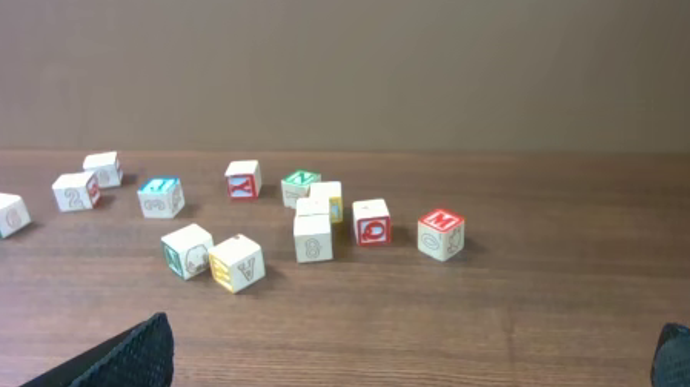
Operator: I'd like to know the width of the red cube.
A: 0.041 m
B: 0.060 m
Robot: A
